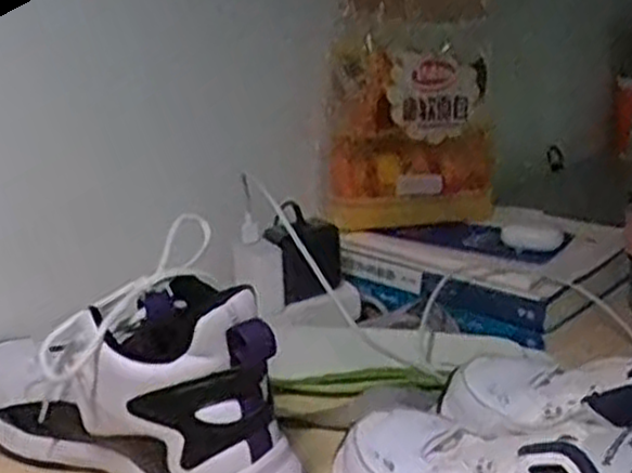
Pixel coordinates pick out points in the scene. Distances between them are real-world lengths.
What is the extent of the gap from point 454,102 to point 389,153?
0.275ft

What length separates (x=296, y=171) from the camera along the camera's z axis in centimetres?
86.9

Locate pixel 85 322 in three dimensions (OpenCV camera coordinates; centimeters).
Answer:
(-12.8, 4.8, 47.4)

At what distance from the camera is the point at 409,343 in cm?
65.1

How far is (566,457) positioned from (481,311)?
1.201 ft

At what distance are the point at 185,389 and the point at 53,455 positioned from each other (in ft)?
0.494

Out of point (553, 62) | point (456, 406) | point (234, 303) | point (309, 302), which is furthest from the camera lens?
point (553, 62)

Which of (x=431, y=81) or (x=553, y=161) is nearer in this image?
(x=431, y=81)

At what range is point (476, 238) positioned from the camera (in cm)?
80.9

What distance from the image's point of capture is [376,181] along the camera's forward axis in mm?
825

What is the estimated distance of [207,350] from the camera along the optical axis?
451 millimetres

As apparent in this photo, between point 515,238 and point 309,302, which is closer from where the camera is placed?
point 309,302

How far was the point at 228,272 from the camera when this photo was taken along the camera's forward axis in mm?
728

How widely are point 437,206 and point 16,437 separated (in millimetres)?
440

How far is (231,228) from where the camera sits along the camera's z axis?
0.724m

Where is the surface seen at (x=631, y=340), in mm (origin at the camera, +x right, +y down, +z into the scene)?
(265, 87, 689)

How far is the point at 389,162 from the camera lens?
82.0cm

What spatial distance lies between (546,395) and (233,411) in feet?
0.602

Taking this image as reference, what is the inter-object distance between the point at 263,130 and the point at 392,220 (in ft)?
0.570

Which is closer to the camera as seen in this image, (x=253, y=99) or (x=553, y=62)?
(x=253, y=99)

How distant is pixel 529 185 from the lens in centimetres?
131.2

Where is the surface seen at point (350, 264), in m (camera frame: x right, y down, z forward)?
(0.034, 0.027, 0.818)

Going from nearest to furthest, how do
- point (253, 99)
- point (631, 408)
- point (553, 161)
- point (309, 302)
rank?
point (631, 408) < point (309, 302) < point (253, 99) < point (553, 161)
